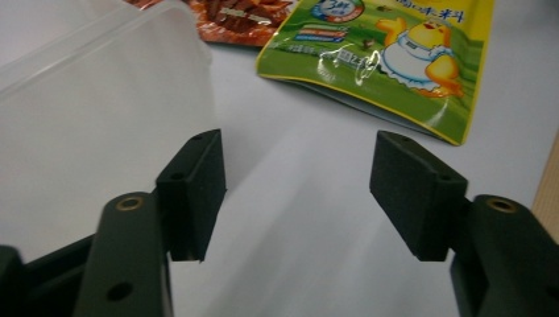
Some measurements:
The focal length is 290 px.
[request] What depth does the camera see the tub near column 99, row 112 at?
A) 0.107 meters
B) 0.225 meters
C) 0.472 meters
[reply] A) 0.107 meters
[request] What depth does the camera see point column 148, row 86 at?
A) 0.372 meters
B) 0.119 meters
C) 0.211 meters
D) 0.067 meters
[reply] B) 0.119 meters
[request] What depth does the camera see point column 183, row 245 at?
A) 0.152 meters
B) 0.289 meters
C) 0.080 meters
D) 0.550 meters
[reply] C) 0.080 meters
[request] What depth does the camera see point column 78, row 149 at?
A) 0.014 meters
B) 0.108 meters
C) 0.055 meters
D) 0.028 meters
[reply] B) 0.108 meters
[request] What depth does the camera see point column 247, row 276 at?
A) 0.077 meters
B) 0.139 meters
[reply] B) 0.139 meters
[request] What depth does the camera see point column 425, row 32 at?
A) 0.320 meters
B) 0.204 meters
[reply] B) 0.204 meters
